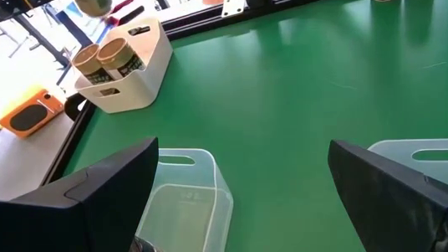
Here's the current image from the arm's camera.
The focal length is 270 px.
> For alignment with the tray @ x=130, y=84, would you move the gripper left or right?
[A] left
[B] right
[A] left
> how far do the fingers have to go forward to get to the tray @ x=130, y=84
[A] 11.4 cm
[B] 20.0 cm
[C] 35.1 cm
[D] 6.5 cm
[C] 35.1 cm
